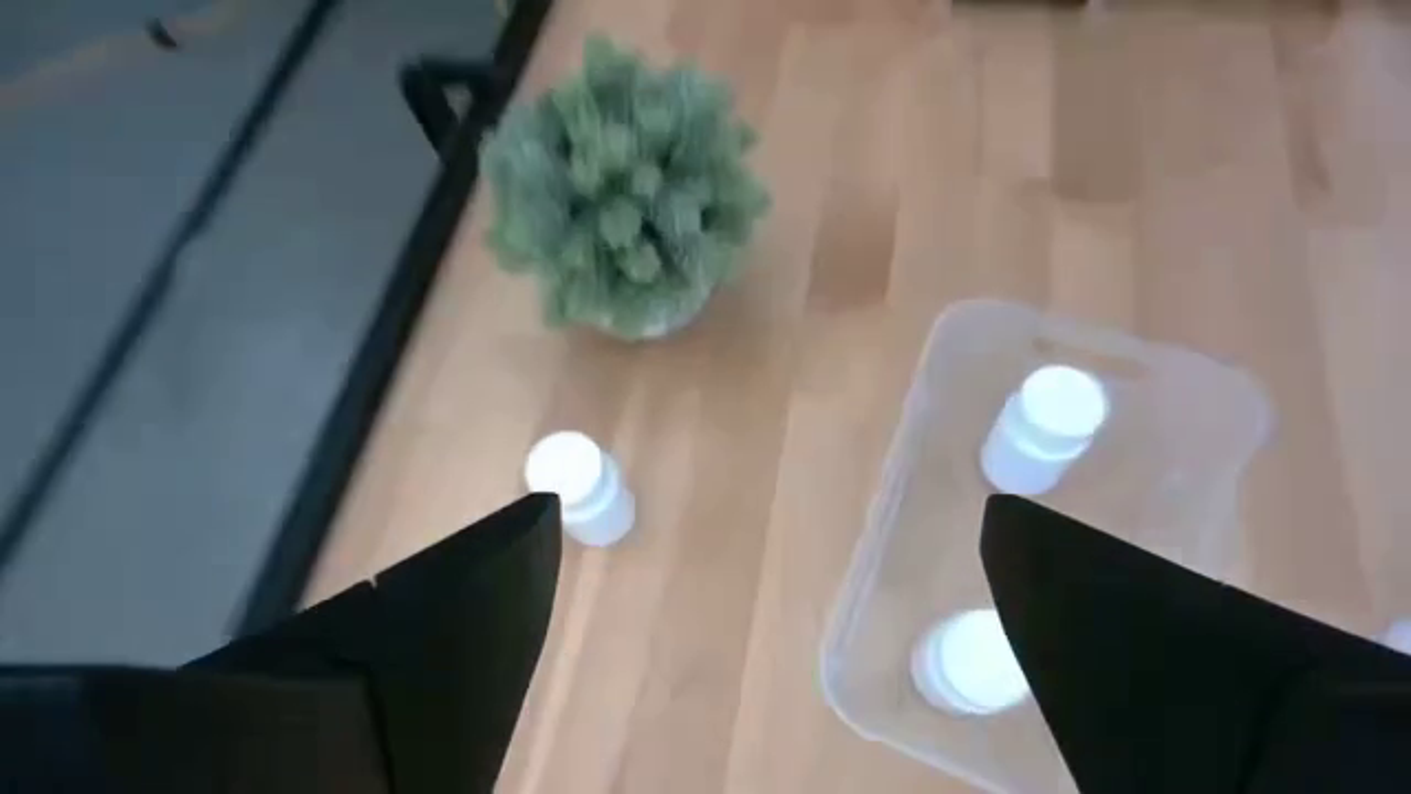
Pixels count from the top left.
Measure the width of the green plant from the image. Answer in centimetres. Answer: 12.8 centimetres
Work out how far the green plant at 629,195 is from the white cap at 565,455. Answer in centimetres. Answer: 12.3 centimetres
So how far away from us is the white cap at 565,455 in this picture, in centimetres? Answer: 32.9 centimetres
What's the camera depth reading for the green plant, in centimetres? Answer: 32.9 centimetres
